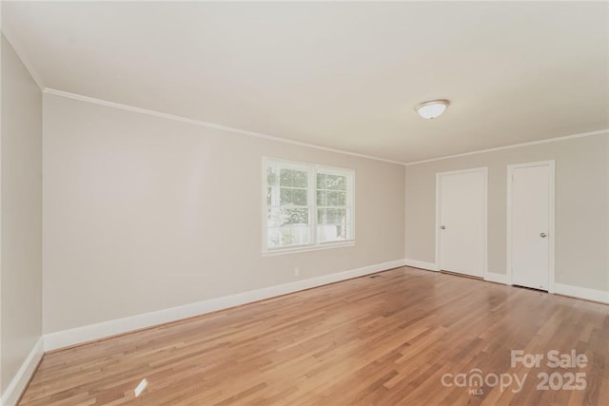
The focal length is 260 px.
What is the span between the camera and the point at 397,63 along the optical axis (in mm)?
2105

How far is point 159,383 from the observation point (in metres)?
2.10

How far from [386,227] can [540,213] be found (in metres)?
2.69

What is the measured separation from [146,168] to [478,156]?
5.84 meters

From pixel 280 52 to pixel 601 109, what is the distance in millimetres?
3888

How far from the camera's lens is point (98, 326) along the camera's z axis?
9.18 feet

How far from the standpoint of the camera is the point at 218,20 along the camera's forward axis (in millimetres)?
1646

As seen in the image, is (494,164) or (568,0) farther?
(494,164)

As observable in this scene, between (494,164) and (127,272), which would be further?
(494,164)

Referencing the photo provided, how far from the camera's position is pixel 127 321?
9.72ft

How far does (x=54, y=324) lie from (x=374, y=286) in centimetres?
432

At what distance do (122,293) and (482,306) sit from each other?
4675mm

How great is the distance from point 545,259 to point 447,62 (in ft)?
14.2

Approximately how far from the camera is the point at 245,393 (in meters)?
1.98

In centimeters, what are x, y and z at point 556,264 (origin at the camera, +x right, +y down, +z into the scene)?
(416, 102, 435)

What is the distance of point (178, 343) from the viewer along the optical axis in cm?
272

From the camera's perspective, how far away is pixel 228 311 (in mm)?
3586

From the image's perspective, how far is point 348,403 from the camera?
1.88m

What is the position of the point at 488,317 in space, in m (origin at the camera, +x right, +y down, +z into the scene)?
(2.37, 1.47, 3.38)

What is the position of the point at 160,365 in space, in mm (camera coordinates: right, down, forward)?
(-1285, 1450, 2344)

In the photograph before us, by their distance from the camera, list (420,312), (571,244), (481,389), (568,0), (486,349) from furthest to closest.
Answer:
(571,244)
(420,312)
(486,349)
(481,389)
(568,0)

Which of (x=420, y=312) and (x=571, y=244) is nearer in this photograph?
(x=420, y=312)

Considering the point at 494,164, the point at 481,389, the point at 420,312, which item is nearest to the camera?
the point at 481,389
